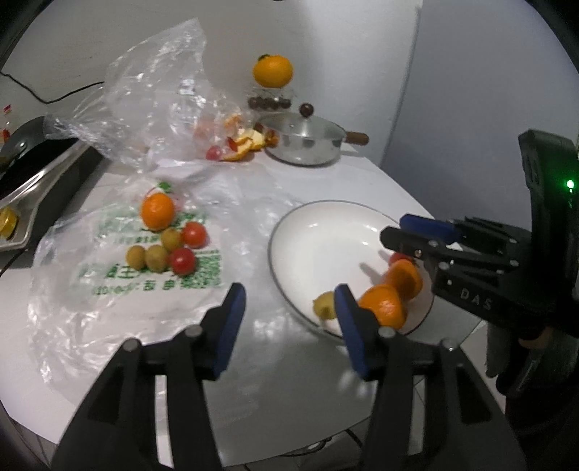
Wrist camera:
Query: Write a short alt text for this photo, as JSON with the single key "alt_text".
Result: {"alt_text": "A black gripper over a white table with fruit-like objects, a round white dish, clear plastic and a lidded metal pot"}
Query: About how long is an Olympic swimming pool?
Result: 50 metres
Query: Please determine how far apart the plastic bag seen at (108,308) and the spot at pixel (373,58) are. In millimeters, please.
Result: 910 millimeters
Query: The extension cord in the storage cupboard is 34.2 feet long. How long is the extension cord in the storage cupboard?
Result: 34.2 feet
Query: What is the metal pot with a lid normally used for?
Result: Cooking food
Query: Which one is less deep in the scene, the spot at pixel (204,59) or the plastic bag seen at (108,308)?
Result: the plastic bag seen at (108,308)
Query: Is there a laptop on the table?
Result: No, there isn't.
